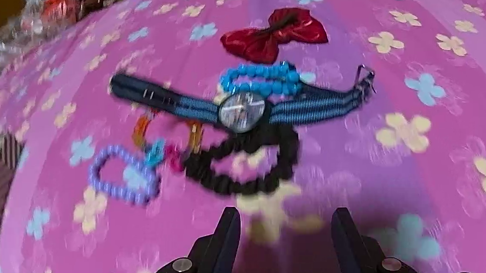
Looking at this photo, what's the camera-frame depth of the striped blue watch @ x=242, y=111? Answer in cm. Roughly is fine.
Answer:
19 centimetres
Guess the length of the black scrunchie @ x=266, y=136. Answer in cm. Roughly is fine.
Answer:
7 centimetres
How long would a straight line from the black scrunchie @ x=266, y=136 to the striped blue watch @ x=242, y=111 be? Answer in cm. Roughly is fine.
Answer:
3 centimetres
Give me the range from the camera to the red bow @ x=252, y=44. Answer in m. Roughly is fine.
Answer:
0.23 metres
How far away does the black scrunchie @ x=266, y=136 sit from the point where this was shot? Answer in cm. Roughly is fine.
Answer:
18 centimetres
